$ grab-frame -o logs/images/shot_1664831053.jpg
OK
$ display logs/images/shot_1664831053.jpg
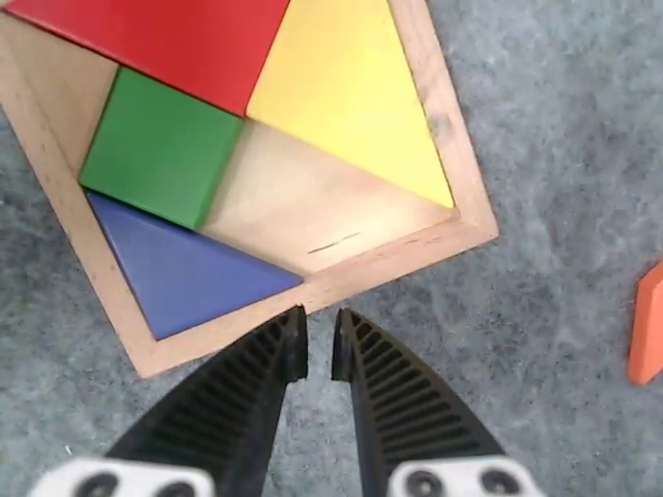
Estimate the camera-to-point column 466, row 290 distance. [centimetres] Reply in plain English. 15.8 cm or so.
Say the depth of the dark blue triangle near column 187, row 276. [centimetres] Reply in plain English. The dark blue triangle near column 187, row 276 sits about 14.1 cm away.
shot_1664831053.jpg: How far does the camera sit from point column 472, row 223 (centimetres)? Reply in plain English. Maybe 14.7 cm.
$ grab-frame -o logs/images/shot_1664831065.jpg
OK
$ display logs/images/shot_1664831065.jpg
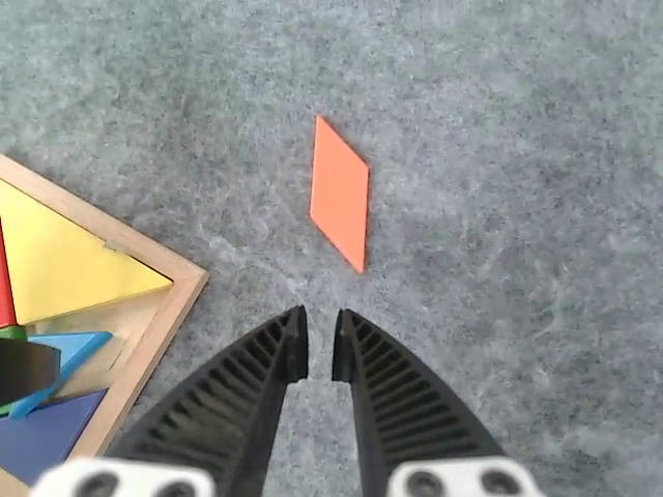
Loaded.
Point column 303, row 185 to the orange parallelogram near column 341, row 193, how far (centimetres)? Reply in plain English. It comes to 2.0 cm.
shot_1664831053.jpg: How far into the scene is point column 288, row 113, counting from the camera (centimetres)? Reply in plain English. About 13.5 cm from the camera.
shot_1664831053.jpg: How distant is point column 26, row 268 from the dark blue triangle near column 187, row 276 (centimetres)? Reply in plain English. They're about 5.2 cm apart.
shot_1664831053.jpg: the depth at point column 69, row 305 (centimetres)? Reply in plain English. I'd say 14.9 cm.
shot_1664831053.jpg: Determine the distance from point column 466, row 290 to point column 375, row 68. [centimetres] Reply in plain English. Roughly 7.7 cm in a straight line.
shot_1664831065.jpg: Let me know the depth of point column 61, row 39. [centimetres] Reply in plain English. That's 23.5 cm.
